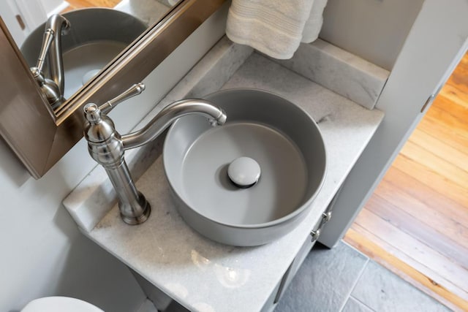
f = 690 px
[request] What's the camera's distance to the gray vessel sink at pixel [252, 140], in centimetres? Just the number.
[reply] 144.1
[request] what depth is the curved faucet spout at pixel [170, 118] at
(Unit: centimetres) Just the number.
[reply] 114.7
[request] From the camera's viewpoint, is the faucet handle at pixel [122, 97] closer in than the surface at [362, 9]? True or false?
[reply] True.
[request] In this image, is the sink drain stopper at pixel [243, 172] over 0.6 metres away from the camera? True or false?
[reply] True.
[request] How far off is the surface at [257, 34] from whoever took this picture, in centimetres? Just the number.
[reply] 136.0
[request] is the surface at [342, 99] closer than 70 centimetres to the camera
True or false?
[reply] False.
